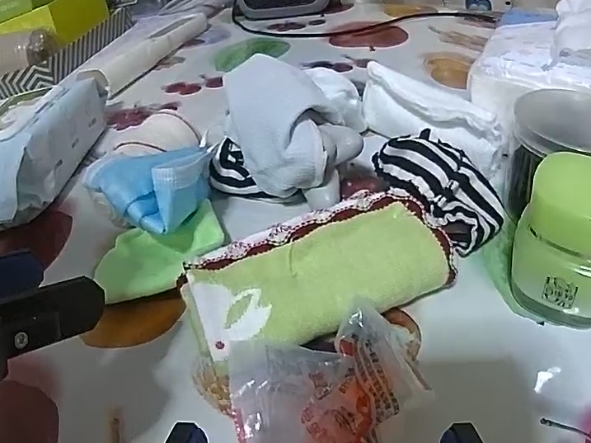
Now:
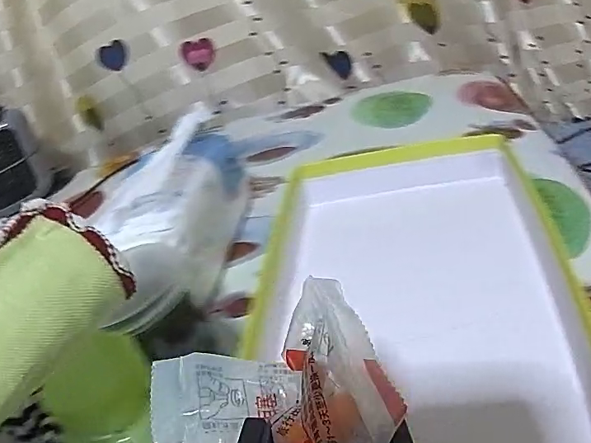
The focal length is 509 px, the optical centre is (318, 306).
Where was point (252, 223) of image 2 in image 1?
out of view
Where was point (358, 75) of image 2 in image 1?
out of view
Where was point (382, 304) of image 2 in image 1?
out of view
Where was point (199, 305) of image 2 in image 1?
out of view
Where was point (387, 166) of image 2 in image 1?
out of view
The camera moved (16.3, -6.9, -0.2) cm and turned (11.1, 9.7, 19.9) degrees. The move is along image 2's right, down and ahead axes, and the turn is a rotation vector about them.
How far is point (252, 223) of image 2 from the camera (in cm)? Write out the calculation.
In image 1: out of view, so can't triangulate
Depth by eye ≈ 38.5 cm
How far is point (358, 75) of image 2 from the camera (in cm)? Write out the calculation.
In image 1: out of view, so can't triangulate
Depth by eye ≈ 65.5 cm
